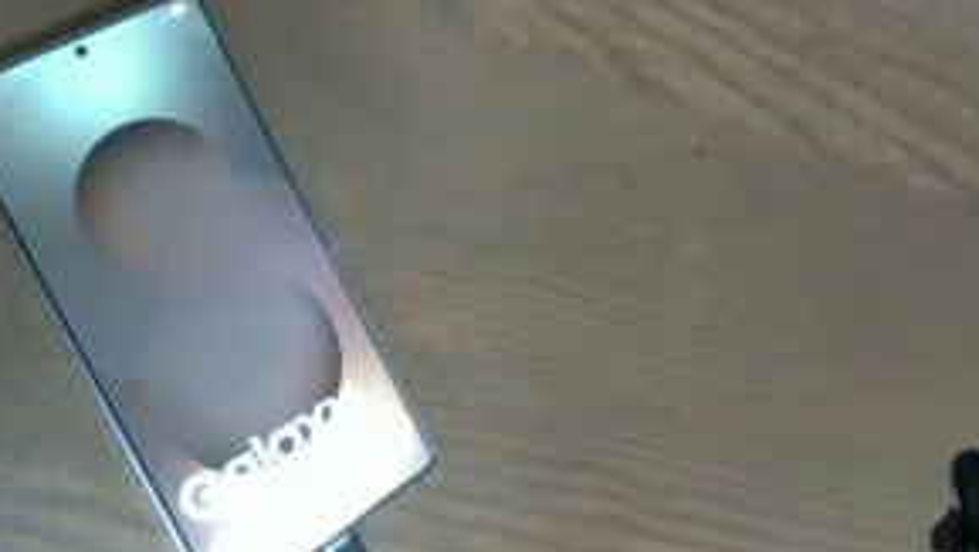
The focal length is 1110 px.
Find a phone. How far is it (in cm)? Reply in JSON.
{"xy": [177, 255], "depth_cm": 30.8}
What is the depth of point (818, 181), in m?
0.457
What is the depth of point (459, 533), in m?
0.346
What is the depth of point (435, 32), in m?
0.374
